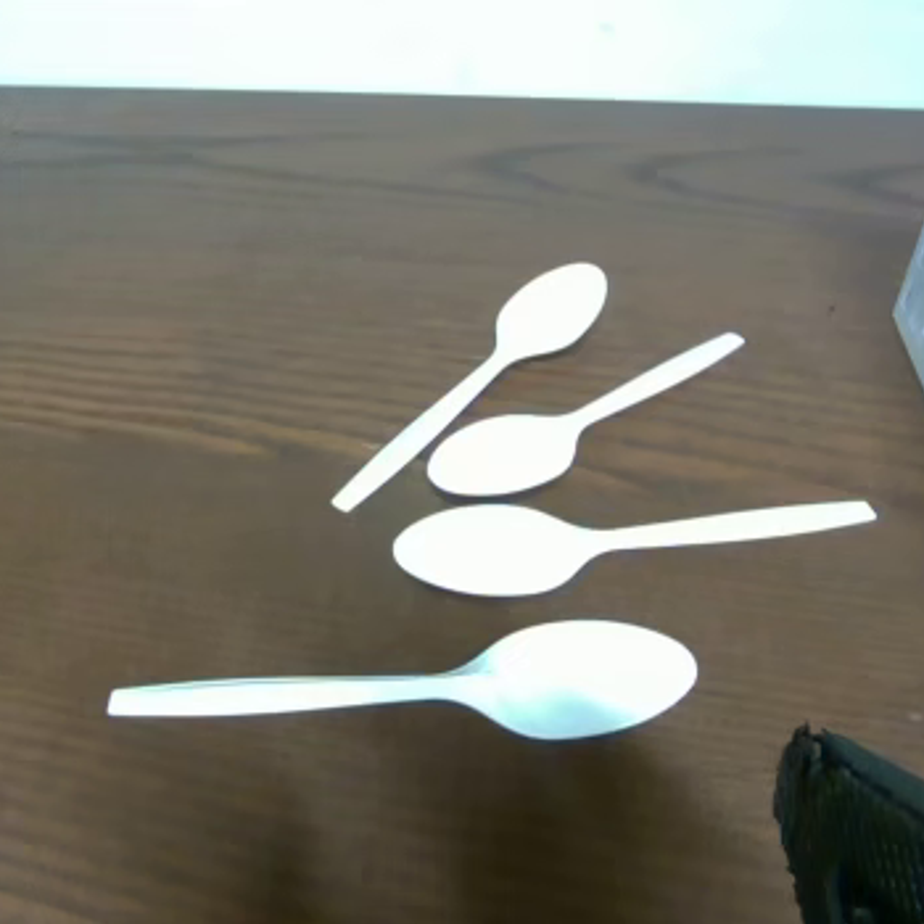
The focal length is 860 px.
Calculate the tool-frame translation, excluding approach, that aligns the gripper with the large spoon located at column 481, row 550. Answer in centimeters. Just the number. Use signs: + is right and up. 3.7, -7.1
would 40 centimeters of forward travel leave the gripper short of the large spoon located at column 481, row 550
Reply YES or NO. NO.
